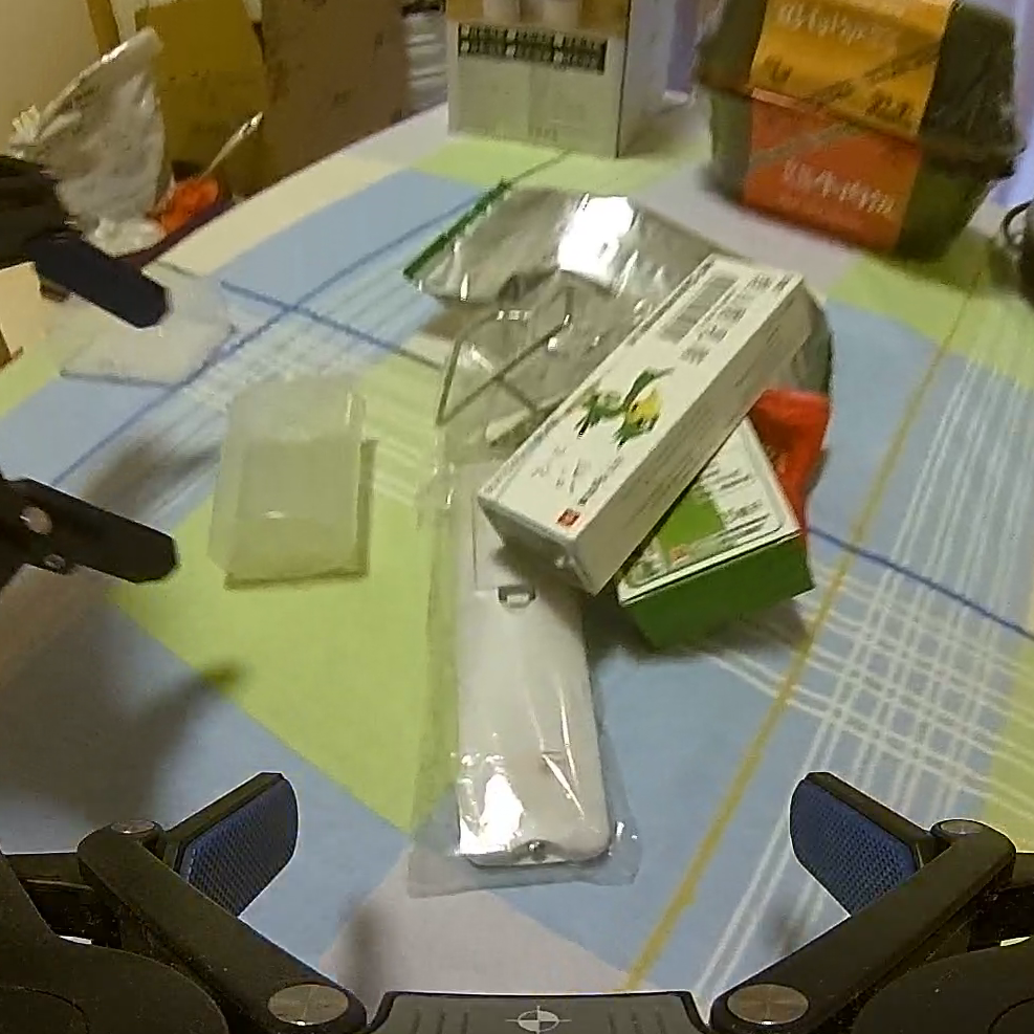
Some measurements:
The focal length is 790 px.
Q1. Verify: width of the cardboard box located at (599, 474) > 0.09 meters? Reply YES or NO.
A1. NO

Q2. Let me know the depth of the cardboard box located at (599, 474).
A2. The distance from the camera to the cardboard box located at (599, 474) is 21.0 centimeters.

